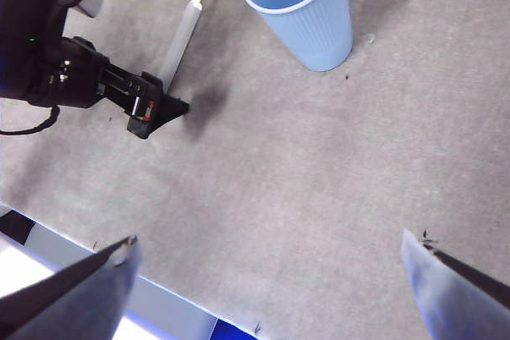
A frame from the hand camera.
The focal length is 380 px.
Question: If the camera focused exactly on the cup at 304,16, would the brush handle at 181,42 be blurred because it lies in front of the focus or behind the focus?
Answer: Behind the focus

Question: If this image had been mistakenly mirrored left-to-right, on which side of the brush handle at 181,42 would the cup at 304,16 appear, right or left?
Answer: Left

Question: Looking from the camera, should the label 'the brush handle at 181,42 is on the left of the cup at 304,16' be rejected?
Answer: No

